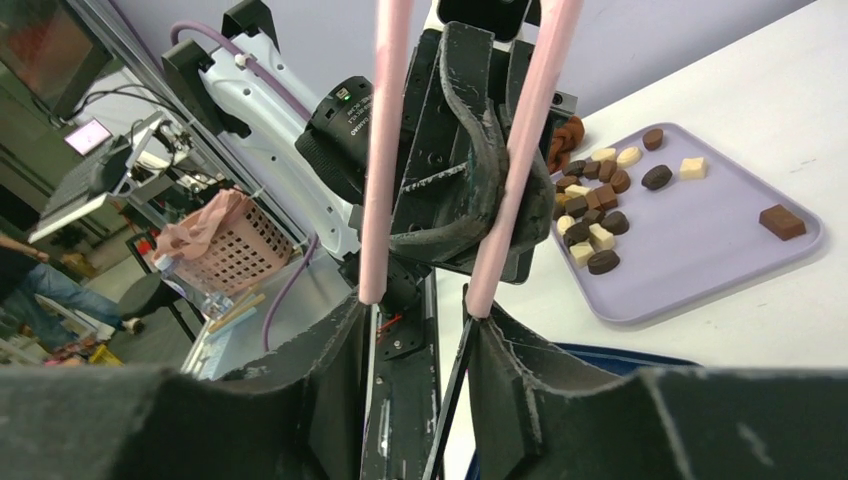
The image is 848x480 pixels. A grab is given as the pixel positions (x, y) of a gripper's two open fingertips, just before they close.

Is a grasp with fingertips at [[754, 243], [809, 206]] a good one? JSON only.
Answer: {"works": true}

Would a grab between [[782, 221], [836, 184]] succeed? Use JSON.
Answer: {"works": false, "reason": "finger_hits_object"}

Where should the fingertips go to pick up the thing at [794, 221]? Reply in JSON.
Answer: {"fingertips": [[760, 235], [804, 216]]}

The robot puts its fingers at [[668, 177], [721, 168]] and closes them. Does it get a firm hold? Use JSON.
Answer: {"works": false, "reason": "blocked"}

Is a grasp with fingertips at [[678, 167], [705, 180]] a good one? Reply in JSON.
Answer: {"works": true}

